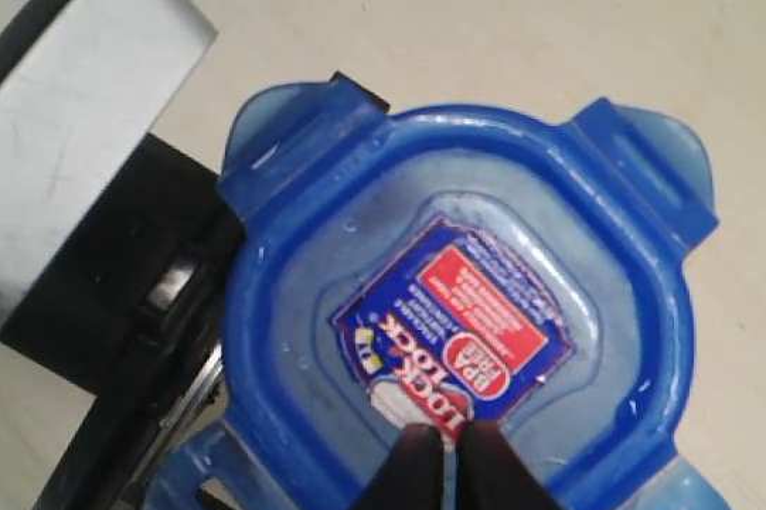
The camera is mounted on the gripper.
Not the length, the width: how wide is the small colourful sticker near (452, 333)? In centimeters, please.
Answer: 3.9 cm
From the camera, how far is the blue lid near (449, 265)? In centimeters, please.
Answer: 13.3 cm
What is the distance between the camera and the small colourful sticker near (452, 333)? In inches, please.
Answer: 5.1 in
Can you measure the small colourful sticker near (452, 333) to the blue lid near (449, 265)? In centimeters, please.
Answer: 1.3 cm
